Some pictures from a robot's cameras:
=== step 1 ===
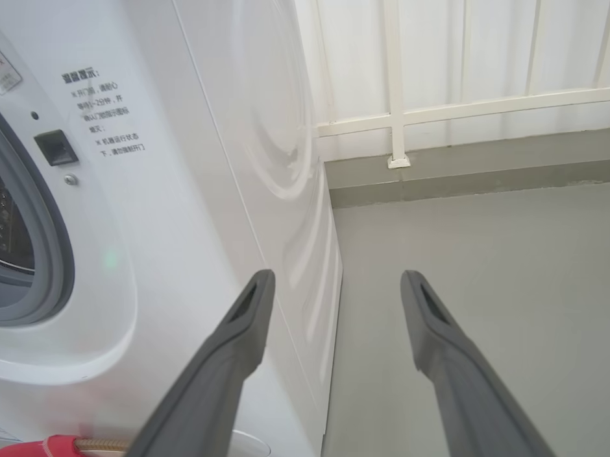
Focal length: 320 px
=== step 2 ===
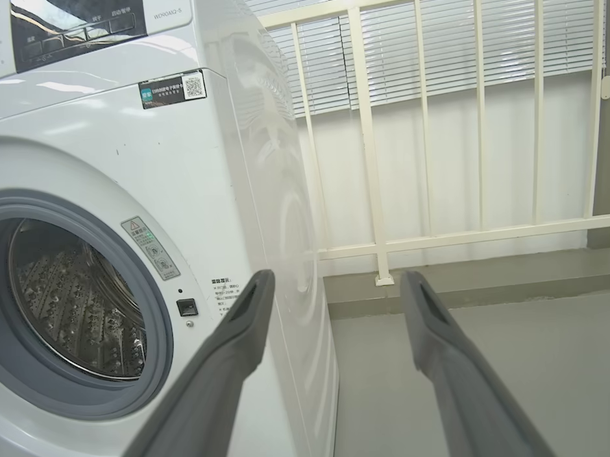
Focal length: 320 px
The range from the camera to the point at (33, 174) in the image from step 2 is 372 millimetres.
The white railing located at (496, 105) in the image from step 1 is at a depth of 968 millimetres.
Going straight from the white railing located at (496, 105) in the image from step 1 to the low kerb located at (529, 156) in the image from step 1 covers 186 millimetres.
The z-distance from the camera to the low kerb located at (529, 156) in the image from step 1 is 961 millimetres.
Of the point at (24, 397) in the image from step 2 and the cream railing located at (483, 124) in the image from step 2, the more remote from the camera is the cream railing located at (483, 124) in the image from step 2.
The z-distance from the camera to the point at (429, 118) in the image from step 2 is 1199 millimetres.
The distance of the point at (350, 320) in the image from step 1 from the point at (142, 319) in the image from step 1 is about 448 millimetres.
